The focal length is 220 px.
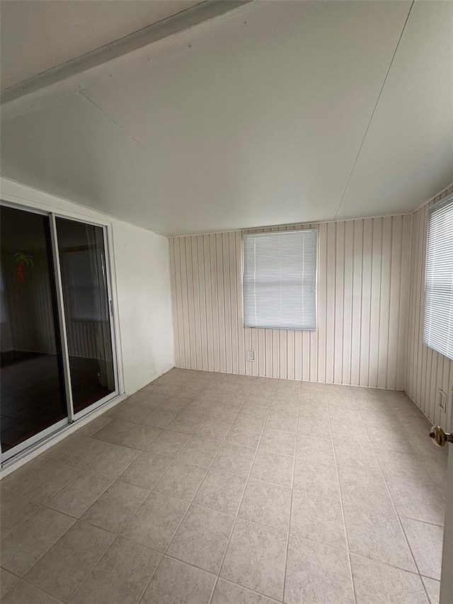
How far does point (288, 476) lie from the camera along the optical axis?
5.59ft

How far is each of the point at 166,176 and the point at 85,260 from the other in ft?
5.03

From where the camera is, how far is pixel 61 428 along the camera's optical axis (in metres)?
2.24

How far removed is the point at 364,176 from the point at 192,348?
329cm

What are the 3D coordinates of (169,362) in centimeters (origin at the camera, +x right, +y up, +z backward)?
(-101, -107, -393)

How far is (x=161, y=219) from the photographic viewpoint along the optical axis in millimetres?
2879

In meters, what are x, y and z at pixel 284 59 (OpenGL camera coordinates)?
(0.21, 0.89, -0.81)

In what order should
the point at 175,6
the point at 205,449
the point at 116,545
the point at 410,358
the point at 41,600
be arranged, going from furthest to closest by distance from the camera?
1. the point at 410,358
2. the point at 205,449
3. the point at 116,545
4. the point at 41,600
5. the point at 175,6

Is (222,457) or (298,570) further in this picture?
(222,457)

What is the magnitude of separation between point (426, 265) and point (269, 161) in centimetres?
213

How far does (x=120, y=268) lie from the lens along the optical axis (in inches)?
114

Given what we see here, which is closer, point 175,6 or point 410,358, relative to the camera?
point 175,6

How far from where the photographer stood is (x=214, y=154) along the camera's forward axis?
1.43 meters

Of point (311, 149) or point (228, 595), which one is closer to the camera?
point (228, 595)

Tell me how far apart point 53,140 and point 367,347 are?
373 cm

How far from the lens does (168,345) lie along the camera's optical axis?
12.9 feet

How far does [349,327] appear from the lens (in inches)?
121

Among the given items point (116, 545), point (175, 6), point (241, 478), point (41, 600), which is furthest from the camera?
point (241, 478)

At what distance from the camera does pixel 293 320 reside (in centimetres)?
332

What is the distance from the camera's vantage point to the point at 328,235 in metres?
3.08

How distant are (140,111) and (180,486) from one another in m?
2.34

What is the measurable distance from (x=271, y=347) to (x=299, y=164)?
8.25ft

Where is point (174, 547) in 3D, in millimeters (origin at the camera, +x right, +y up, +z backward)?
(-293, -1385, -1251)
